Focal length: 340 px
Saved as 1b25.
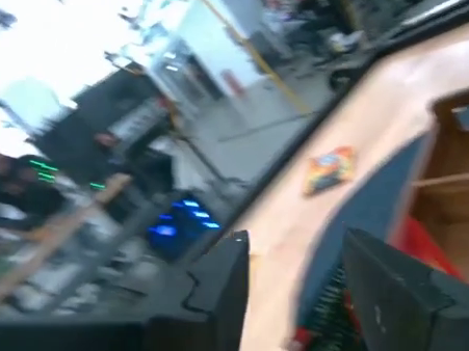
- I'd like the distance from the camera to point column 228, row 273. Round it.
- 7 cm
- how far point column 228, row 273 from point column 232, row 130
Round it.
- 446 cm
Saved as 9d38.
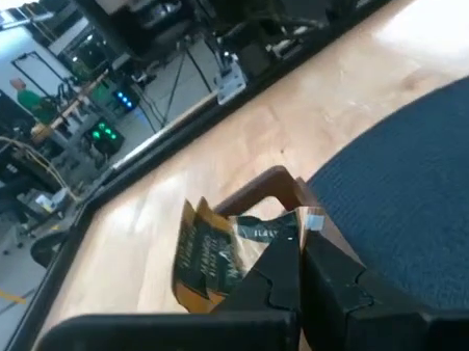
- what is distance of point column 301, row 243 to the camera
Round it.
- 9 cm
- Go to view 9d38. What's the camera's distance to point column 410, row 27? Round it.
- 36 cm
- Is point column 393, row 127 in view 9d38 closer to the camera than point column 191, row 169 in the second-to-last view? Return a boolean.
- true
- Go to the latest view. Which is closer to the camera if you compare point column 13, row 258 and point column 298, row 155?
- point column 298, row 155
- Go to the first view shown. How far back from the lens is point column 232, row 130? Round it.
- 449 cm
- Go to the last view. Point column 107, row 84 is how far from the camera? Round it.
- 527 cm
